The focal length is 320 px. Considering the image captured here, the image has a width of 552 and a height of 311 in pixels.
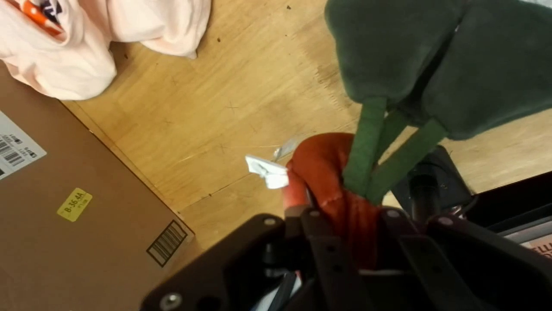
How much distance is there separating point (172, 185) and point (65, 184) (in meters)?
0.15

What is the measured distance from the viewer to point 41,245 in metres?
0.39

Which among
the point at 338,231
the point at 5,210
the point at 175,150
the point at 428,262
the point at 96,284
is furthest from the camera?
the point at 175,150

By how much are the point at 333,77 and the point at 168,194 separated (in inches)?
13.59

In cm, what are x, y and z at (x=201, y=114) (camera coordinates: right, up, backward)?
(-10.4, 5.9, -43.6)

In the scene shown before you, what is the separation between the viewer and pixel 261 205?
487 millimetres

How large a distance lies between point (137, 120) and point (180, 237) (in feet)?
0.69

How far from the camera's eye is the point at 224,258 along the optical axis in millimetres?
99

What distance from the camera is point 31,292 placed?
1.189ft

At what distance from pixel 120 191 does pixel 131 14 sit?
27.4 cm

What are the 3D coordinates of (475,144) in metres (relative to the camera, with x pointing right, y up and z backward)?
(0.216, 0.015, -0.346)

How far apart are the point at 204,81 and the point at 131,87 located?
0.389 ft

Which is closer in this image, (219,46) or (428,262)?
(428,262)

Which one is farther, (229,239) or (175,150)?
(175,150)

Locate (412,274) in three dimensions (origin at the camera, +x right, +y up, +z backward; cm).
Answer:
(3.8, -3.3, -8.8)

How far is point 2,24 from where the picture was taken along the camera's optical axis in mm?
415

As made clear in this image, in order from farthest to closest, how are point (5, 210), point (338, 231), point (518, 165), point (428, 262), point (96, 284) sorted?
1. point (96, 284)
2. point (5, 210)
3. point (518, 165)
4. point (338, 231)
5. point (428, 262)

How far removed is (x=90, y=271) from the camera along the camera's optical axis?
0.42m

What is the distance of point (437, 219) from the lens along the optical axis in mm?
122

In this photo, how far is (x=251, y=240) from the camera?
0.11m

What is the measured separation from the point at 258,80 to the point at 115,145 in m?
0.29

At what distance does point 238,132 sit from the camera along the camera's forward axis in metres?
0.43

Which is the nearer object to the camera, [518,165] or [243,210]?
[518,165]
